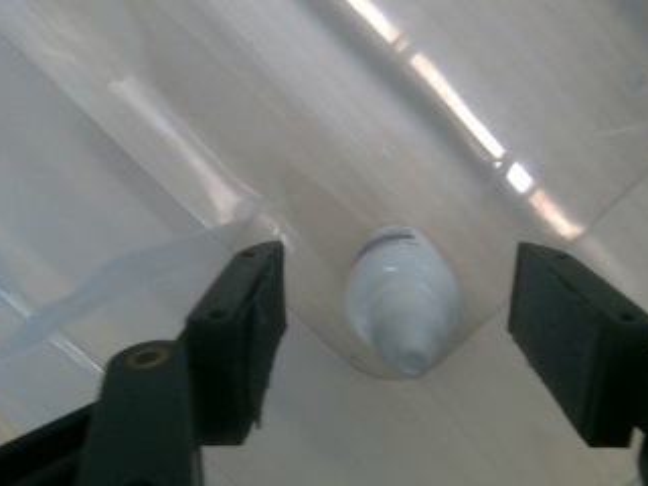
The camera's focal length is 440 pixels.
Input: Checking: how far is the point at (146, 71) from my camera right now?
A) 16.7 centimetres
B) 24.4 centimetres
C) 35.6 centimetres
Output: A) 16.7 centimetres
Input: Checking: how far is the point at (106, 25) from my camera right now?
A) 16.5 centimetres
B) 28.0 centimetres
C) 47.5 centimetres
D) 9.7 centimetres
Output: A) 16.5 centimetres
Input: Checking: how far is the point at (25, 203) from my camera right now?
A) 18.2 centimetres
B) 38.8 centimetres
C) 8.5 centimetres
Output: A) 18.2 centimetres
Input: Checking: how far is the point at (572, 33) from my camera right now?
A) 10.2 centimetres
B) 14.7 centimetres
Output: B) 14.7 centimetres
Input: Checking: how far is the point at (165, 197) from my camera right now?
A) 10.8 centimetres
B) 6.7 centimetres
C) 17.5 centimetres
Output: C) 17.5 centimetres
